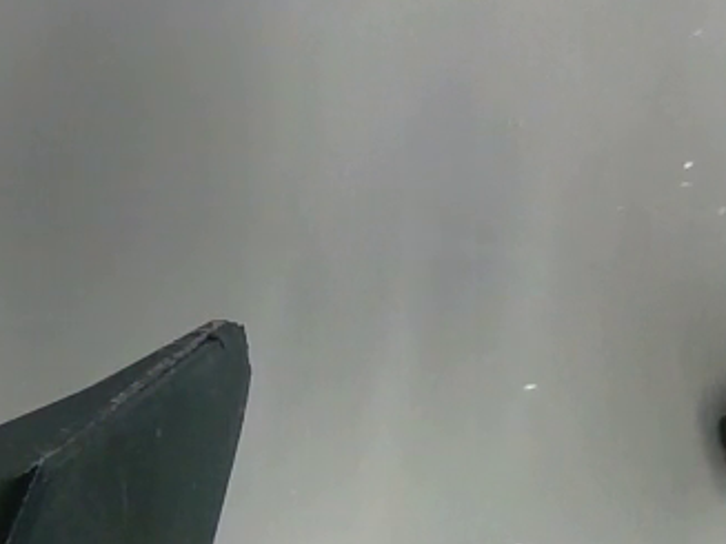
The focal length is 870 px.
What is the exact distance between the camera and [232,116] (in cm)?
25.0

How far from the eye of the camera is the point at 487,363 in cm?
27.4

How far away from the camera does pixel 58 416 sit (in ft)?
0.349

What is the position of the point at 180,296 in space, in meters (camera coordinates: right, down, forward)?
(-0.050, 0.006, 0.251)

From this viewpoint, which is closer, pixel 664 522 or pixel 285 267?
pixel 285 267

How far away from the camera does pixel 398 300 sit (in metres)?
0.265

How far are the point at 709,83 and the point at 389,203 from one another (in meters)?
0.121

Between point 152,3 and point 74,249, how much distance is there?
0.229 ft

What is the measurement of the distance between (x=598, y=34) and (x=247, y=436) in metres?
0.165

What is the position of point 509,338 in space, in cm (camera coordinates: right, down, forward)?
(4.7, 2.1, 27.4)

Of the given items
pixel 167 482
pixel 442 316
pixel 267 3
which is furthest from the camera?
pixel 442 316

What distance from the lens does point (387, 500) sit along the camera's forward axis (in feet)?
0.885

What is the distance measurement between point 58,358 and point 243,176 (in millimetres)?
69

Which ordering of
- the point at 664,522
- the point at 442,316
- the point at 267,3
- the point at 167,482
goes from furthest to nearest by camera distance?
the point at 664,522
the point at 442,316
the point at 267,3
the point at 167,482

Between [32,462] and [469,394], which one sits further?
[469,394]

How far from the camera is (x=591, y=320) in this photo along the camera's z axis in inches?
11.05

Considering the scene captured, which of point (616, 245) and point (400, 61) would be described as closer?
point (400, 61)

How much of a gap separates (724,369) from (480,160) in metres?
0.118

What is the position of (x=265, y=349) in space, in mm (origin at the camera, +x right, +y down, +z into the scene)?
(-27, 22, 258)

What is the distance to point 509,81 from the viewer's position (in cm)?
26.6

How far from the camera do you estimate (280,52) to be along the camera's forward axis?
0.822 ft

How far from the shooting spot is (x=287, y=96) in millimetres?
252

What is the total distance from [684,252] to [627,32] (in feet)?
0.254
